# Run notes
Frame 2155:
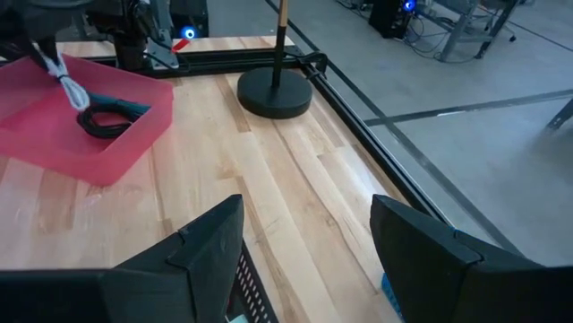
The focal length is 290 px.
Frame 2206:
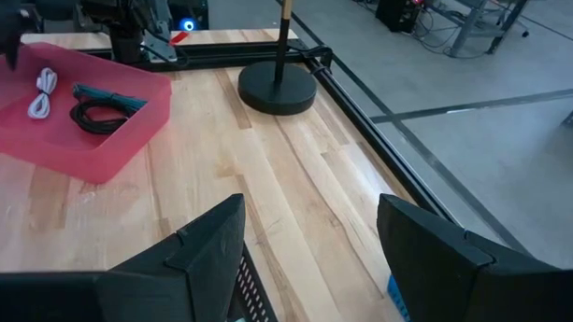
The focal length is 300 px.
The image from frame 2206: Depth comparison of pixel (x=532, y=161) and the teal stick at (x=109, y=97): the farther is pixel (x=532, y=161).
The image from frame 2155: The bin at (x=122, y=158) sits 400 mm from the camera.
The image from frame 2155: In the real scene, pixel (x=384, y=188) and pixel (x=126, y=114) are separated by 447 mm, point to point.
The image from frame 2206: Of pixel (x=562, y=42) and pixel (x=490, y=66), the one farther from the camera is pixel (x=562, y=42).
